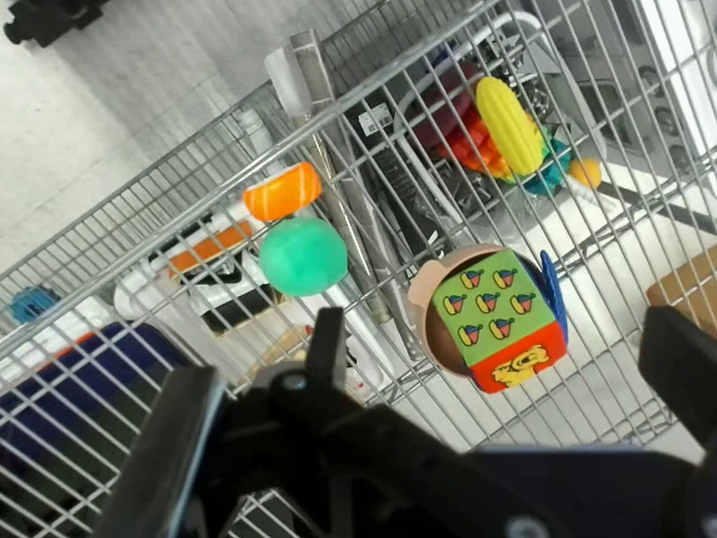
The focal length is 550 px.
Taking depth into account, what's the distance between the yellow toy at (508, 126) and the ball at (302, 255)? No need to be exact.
8 in

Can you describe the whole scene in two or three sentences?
A dark gripper reaches in from the bottom of the view above metal wire shelving. On the rack are a green round object, an orange and white item, and a bowl holding a colourful picture cube. More items, including a yellow corn-shaped toy, can be seen around them, with a pale floor in the background.

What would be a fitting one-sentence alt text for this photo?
A robot gripper hovers over a wire shelf holding colourful toys, including a soft-looking cube with sailboat pictures in a bowl.

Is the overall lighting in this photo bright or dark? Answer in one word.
Bright

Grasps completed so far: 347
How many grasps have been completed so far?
So far, 347 grasps have been completed.

